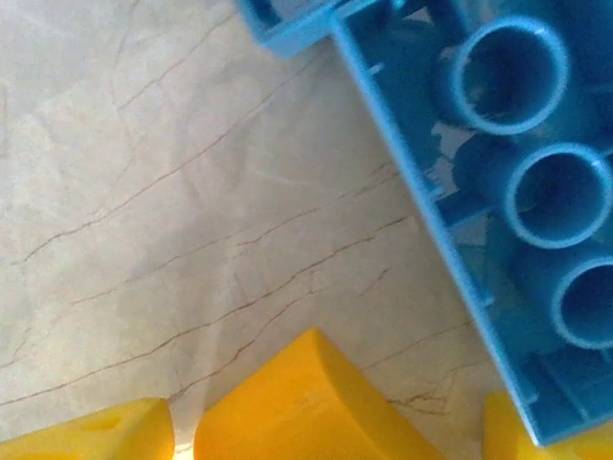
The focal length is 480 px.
depth to the surface at (164,381)	9.3 cm
distance from camera to the yellow lego seen at (284,429)	7.9 cm
Euclidean distance the surface at (331,46) to the counter seen at (114,193)	4.5 cm
distance camera to the counter seen at (114,193)	8.5 cm
